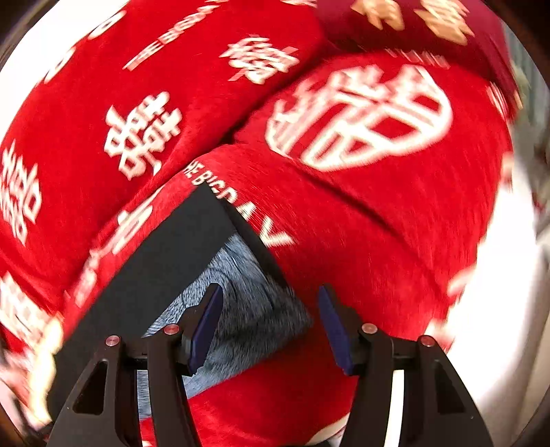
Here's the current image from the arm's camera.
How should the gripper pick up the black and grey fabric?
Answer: Pinch a raised fold of the dark fabric and lift slowly, taking care not to grab the red cloth underneath.
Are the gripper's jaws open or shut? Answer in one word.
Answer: Open
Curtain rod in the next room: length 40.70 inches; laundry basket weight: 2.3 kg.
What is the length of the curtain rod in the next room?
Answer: The curtain rod in the next room is 40.70 inches long.
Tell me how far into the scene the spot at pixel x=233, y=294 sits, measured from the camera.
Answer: Approx. 14.0 centimetres
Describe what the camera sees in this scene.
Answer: A piece of dark fabric, partly black and partly grey, lies on red cloth printed with pale decorative patterns. The black fingers of a gripper reach in from the bottom of the view, and part of the background is blurred.
